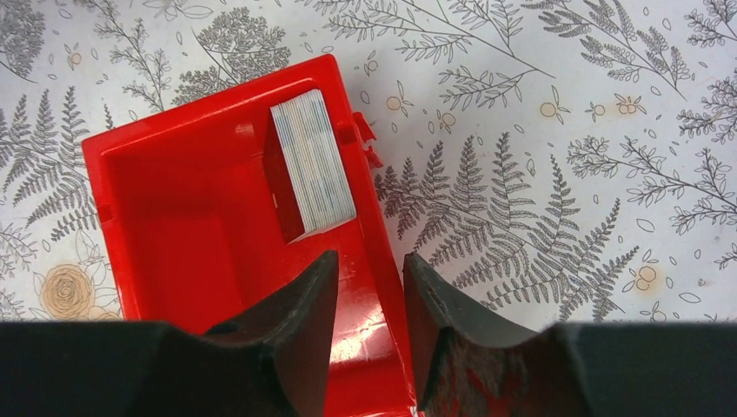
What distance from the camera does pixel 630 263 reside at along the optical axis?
20.6 centimetres

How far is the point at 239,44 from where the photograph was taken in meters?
0.237

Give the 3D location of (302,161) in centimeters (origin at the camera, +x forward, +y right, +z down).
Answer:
(14.9, -2.7, -2.1)

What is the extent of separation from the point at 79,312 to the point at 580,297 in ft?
1.046

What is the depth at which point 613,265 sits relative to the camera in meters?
0.207

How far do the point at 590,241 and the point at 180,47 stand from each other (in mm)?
279

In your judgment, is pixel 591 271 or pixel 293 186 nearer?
pixel 293 186

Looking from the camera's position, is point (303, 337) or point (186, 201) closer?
point (303, 337)

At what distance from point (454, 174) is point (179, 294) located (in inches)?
6.31

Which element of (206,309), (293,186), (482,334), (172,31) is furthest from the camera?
(172,31)

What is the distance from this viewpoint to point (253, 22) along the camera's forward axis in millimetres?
236

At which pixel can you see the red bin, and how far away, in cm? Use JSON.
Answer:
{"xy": [188, 226], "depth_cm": 20.5}

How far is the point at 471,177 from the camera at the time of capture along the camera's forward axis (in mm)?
218

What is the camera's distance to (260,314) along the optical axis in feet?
0.274

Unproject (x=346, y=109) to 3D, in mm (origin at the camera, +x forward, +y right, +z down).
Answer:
(148, -10, -41)

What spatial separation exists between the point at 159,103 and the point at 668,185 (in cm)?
31.0

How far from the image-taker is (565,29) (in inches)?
8.33

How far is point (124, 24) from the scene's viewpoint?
248 millimetres
